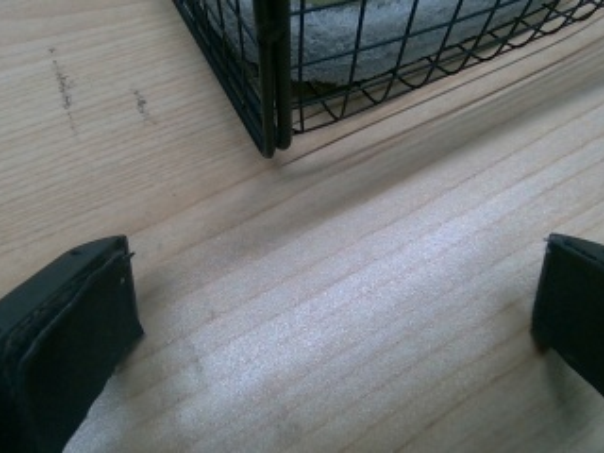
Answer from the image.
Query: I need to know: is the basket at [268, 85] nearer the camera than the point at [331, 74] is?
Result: Yes
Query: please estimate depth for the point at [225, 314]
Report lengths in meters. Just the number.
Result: 0.098
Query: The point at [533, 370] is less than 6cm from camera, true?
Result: No
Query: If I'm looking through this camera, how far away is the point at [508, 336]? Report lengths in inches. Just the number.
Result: 3.8
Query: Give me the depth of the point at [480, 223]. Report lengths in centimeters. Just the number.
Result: 11.0
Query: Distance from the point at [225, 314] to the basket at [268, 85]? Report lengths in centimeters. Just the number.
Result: 5.3
